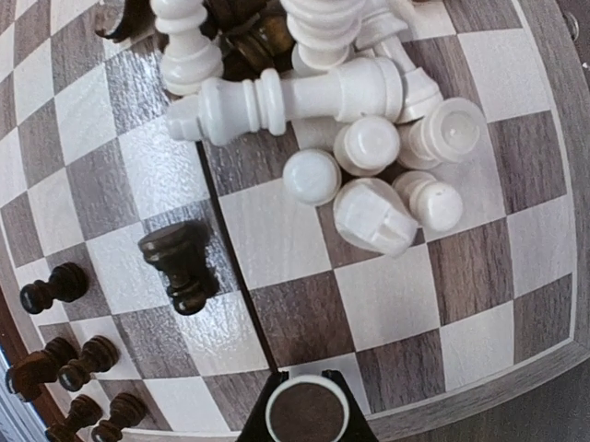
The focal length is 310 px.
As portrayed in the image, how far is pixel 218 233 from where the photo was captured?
0.310 ft

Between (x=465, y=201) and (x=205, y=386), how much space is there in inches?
4.44

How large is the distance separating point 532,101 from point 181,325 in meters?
0.14

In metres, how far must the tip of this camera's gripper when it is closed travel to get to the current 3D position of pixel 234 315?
0.03

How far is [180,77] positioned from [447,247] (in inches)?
3.50

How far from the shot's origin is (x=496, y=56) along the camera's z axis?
79 mm

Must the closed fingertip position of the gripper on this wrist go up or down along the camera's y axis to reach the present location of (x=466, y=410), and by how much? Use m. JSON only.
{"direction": "down", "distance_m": 0.023}

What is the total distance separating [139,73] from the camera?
0.292 ft

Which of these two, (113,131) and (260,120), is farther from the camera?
(113,131)

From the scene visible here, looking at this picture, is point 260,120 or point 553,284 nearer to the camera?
point 260,120

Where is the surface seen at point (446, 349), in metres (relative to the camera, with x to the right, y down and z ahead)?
(0.051, 0.046, 0.095)

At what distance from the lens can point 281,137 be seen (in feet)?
0.29

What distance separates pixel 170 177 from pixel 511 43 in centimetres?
12.3

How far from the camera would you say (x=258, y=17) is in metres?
0.07

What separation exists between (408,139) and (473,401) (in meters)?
0.10

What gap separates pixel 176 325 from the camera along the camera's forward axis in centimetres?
10.1

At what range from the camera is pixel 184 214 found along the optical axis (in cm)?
9.5

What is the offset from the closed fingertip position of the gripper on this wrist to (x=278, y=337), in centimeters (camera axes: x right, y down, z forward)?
(-0.8, -1.5, 0.6)

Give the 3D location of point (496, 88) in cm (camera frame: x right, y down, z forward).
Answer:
(6.3, -4.2, 8.1)

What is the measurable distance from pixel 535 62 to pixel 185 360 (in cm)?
16.6

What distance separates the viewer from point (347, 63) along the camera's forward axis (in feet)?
0.22

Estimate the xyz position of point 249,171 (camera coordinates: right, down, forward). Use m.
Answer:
(-0.015, -0.014, 0.091)

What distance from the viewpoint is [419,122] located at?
0.222 feet

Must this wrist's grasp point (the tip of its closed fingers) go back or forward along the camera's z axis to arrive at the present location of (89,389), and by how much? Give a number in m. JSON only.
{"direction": "forward", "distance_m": 0.021}

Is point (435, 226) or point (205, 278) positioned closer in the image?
point (435, 226)
